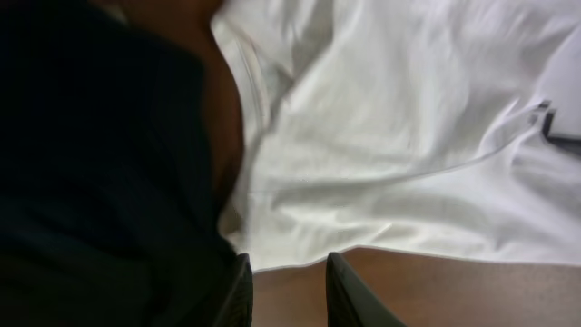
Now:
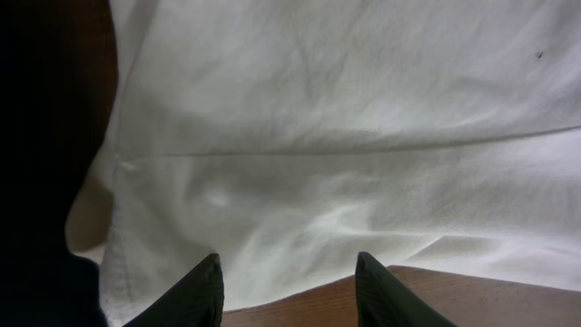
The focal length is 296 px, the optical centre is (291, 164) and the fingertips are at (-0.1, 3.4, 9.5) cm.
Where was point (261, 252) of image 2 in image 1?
[302, 235]
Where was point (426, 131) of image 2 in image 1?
[367, 177]
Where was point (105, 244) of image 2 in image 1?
[238, 233]
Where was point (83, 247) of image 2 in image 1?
[226, 233]
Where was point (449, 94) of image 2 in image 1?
[374, 162]
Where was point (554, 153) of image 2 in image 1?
[428, 184]
